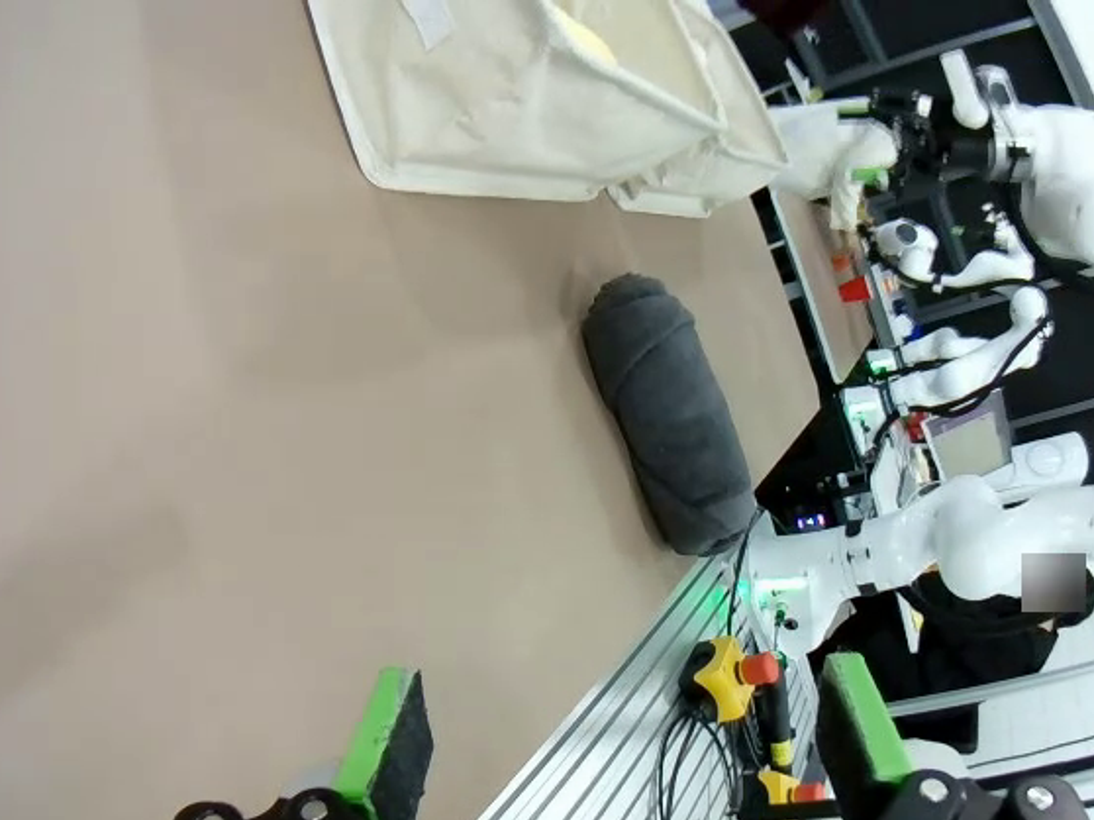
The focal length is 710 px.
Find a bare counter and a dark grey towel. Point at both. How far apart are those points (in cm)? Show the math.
Bare counter: at (220, 434), depth ≈ 24.7 cm
Dark grey towel: at (671, 403), depth ≈ 48.9 cm
Gap in the image plane ≈ 19.6 cm
Depth gap = 48.9 - 24.7 = 24.2 cm
Total distance = √(gap in the image plane² + depth gap²) = √(19.6² + 24.2²) = 31.1 cm
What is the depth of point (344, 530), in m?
0.290
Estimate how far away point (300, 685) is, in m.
0.252
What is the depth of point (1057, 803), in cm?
8.4
